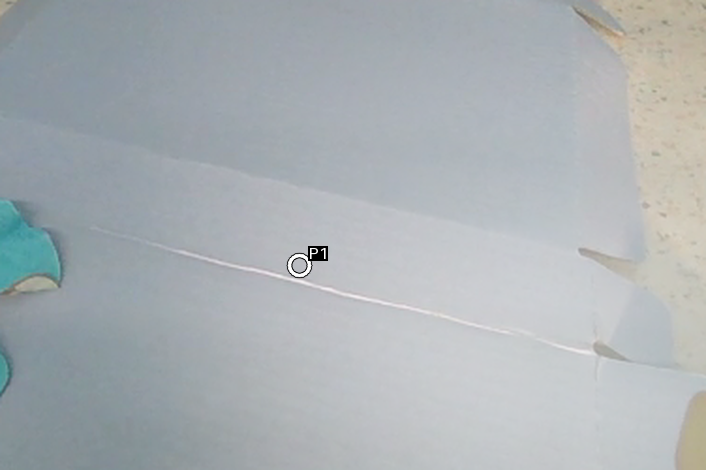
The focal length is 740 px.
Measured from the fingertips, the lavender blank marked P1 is 117mm away.
